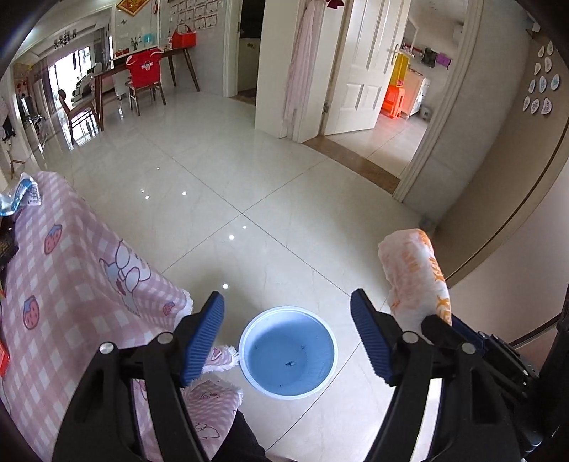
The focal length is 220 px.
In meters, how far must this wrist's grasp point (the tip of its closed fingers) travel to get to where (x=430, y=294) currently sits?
0.109

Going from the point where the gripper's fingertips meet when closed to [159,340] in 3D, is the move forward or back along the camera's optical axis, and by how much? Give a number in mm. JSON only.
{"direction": "back", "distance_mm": 61}

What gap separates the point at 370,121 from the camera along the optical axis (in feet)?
6.203

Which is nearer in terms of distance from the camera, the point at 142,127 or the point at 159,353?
the point at 159,353

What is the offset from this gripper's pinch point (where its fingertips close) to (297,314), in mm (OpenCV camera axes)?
(33, 180, 450)

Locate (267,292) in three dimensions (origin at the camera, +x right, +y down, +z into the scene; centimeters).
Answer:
(-7.1, 21.4, 82.8)

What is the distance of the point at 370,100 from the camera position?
5.405ft

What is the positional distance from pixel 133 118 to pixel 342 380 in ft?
9.578

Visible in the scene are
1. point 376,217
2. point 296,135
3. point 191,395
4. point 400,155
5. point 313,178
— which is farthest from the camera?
point 400,155

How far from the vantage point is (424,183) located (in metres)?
1.098

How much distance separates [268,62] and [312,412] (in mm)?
1920

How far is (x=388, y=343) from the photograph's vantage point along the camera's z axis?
72mm

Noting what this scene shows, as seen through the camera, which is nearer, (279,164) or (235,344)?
(235,344)

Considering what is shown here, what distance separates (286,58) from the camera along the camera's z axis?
41.96 inches

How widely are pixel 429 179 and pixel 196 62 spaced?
2951mm

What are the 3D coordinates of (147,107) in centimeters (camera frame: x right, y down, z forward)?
(-173.2, -161.9, 196.5)

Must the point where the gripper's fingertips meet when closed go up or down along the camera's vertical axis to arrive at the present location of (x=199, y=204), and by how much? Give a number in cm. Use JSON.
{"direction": "up", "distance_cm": 20.6}

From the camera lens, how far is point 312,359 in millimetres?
601

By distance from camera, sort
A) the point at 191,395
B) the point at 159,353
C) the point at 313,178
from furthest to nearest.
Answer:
1. the point at 313,178
2. the point at 191,395
3. the point at 159,353

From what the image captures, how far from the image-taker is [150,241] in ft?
2.935

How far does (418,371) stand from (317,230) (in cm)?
99.8

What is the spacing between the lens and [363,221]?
3.682 ft

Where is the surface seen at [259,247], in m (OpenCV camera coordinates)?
(-0.115, 0.043, 0.949)

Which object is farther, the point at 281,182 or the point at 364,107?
the point at 364,107

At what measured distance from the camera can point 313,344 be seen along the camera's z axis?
599mm

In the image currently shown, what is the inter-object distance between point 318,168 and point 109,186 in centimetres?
143.7

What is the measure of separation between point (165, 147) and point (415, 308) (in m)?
1.771
